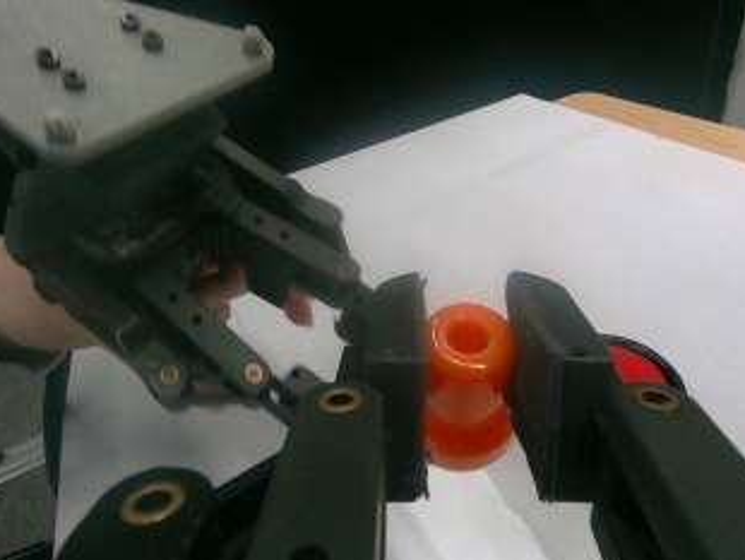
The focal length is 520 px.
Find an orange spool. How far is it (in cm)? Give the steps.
Location: (472, 342)
Opposite edges: (467, 470), (472, 304)
Span in pixels = √((472 − 467)² + (470 − 304)²) = 166 px
Real span ≈ 3.3 cm
Distance from the camera = focal length × real span / span in pixels = 520 × 3.3 / 166 = 10.3 cm
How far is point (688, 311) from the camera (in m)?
0.285
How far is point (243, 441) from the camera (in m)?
0.259
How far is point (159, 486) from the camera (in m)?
0.059
